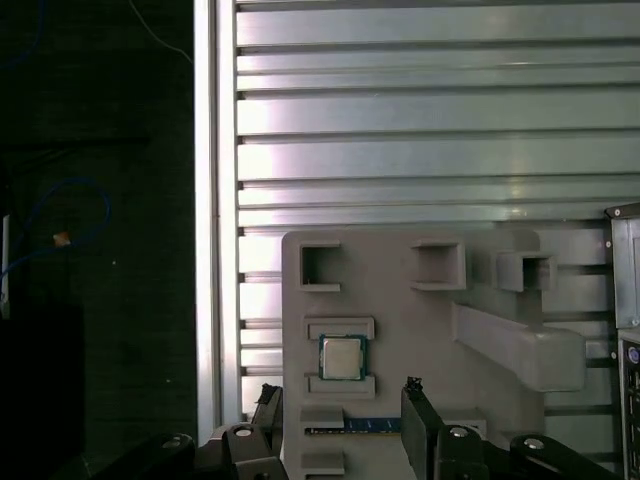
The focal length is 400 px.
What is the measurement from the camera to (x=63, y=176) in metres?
1.21

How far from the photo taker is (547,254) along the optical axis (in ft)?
0.96

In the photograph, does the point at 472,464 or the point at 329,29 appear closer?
the point at 472,464

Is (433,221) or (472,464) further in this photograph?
(433,221)

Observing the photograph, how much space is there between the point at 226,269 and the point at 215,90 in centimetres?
15.9

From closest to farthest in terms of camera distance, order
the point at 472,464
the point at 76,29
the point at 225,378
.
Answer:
the point at 472,464 < the point at 225,378 < the point at 76,29

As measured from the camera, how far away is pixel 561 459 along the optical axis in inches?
3.63

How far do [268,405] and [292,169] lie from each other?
246 mm

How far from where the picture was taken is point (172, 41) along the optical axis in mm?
1223

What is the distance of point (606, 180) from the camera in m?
0.34

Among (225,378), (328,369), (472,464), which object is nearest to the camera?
(472,464)

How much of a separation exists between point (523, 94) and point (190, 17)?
3.958ft

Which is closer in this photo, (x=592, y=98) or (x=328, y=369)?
(x=328, y=369)

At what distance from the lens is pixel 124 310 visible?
1.20 metres

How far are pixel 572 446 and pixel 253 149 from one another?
374 millimetres

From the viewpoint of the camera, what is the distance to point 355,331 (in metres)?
0.32

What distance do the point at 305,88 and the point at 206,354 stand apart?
247 millimetres

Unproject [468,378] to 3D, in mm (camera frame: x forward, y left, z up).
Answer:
(330, -124, -112)

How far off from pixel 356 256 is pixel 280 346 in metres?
0.10

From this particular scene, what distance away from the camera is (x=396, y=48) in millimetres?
347

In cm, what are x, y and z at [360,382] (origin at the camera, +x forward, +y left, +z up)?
(32.0, -3.2, -11.2)

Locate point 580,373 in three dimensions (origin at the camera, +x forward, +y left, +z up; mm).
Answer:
(191, -127, -63)

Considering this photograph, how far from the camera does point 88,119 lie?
122.0cm
